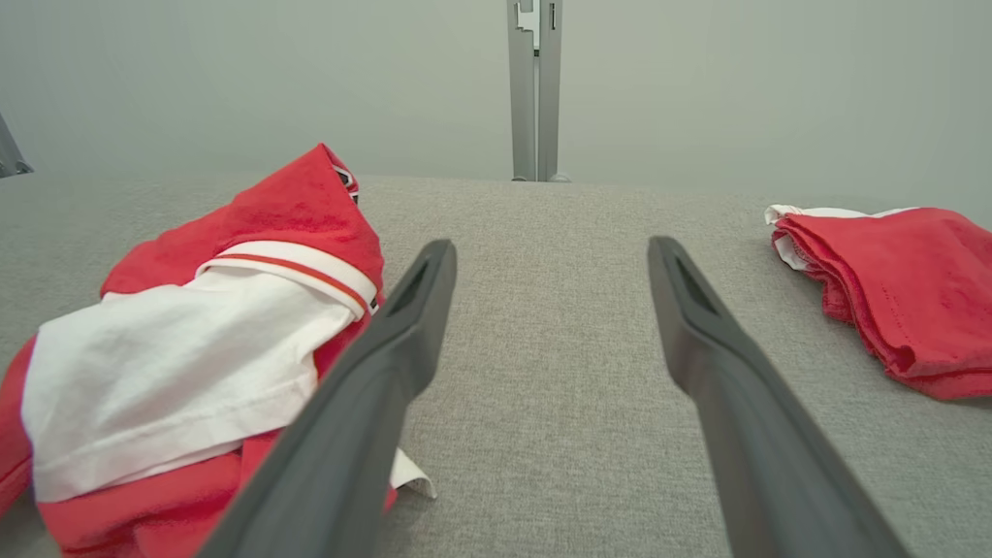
In the camera's frame, what displacement brings the white cloth at [170, 373] to where the garment at [277, 256] is? Give left/right, up/down and forward/back.

31 millimetres to the right; 47 millimetres up; 29 millimetres forward.

Hey, quick question: would the white cloth at [170, 373] be narrow enough for the gripper if the fingers open to 50 millimetres? True or false?

False.

